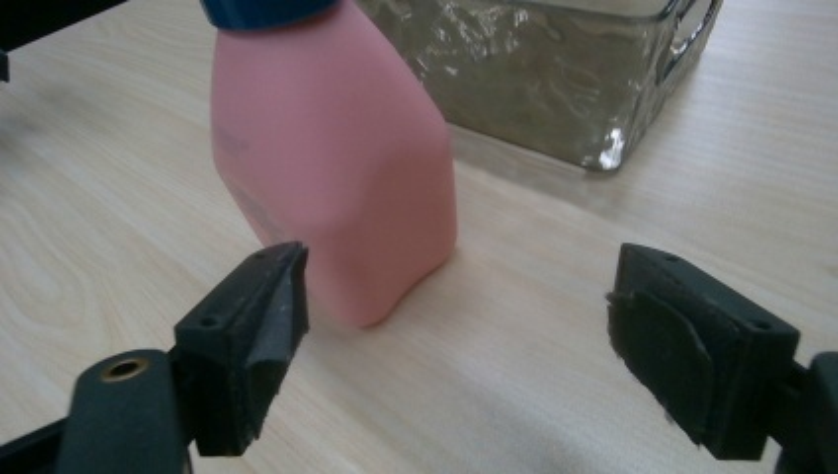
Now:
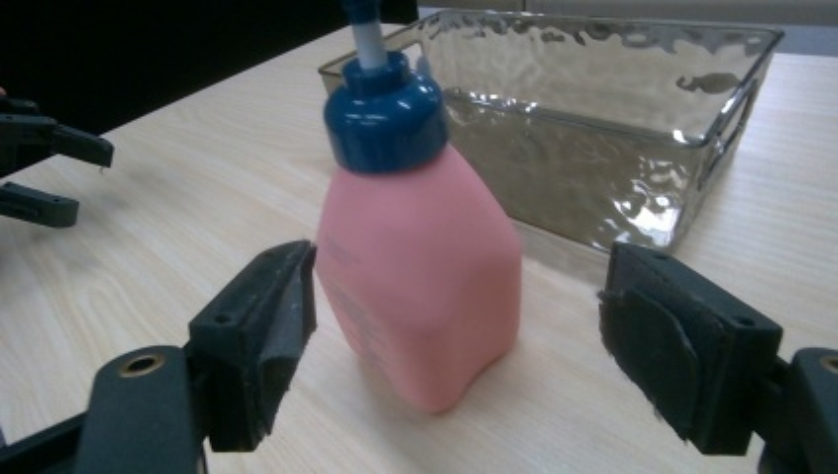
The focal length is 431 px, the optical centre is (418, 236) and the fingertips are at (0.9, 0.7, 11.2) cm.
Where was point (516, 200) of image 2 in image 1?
[463, 105]
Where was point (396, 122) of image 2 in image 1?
out of view
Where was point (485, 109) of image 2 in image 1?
out of view
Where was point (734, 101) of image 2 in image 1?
out of view
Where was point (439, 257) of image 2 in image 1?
[343, 140]
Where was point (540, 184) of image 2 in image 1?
[486, 83]
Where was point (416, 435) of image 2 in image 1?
[344, 351]
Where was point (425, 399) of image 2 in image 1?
[351, 312]
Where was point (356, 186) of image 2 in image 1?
[236, 51]
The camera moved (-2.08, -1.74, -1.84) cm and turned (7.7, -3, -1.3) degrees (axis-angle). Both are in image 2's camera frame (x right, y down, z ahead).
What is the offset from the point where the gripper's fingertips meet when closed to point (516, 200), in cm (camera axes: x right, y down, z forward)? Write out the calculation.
Match in image 1: (463, 105)
Lens distortion: small
Without the rotation = (463, 105) rotated by (-7.7, 3, 1.3) degrees = (486, 167)
Parallax in y = 167 - 200 = -33 px
Pixels from centre = 167 - 236 = -69 px
Depth = (focal length × move down - pixels from centre × move ahead) / parallax = (431 × (-1.74) - (-69) × (-1.84)) / (-33) = (-749.94 - 126.96) / (-33) = -876.9 / (-33) = 26.6 cm
Right of the camera = (x - centre x) × depth / focal length = (516 - 418) × 26.6 / 431 = 6.0 cm
Down from the camera = (y - centre y) × depth / focal length = (200 - 236) × 26.6 / 431 = -2.2 cm
Offset = (right, down, depth) - fingertips = (6.0, -2.2, 26.6) - (0.9, 0.7, 11.2) = (5.1, -2.9, 15.4) cm
Is that point where the fingertips would close? no
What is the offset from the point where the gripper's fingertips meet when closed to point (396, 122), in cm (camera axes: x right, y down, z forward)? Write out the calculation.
Match in image 1: out of view, so can't triangulate
Depth ≈ 12.1 cm
Right of the camera = (x - centre x) × depth / focal length = (396 - 418) × 12.1 / 431 = -0.6 cm
Down from the camera = (y - centre y) × depth / focal length = (122 - 236) × 12.1 / 431 = -3.2 cm
Offset = (right, down, depth) - fingertips = (-0.6, -3.2, 12.1) - (0.9, 0.7, 11.2) = (-1.5, -3.9, 0.9) cm
Is that point where the fingertips would close? no
